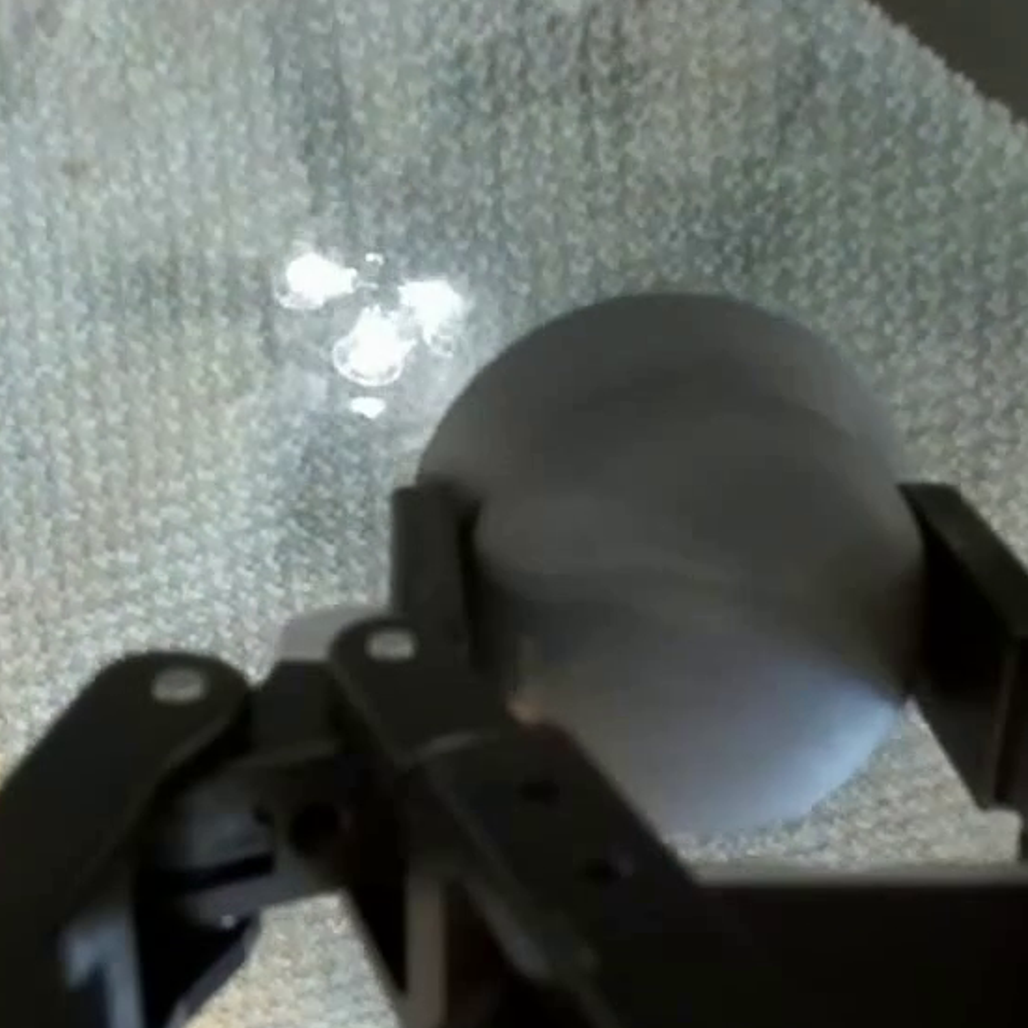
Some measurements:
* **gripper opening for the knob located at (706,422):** 5.0 cm
